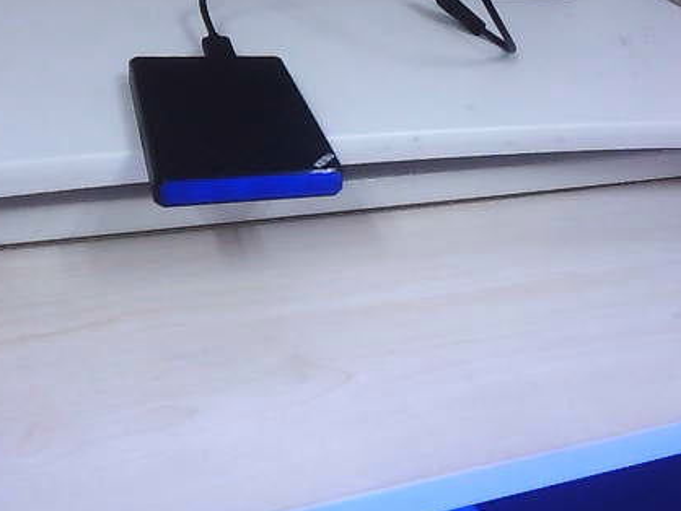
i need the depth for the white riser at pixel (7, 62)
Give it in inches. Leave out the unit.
14.4

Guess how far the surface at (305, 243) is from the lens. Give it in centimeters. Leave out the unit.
37.3

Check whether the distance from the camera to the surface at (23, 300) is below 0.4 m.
yes

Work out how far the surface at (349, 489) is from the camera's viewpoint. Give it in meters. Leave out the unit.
0.264

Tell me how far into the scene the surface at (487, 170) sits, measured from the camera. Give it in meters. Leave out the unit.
0.401

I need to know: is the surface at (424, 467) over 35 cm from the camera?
no

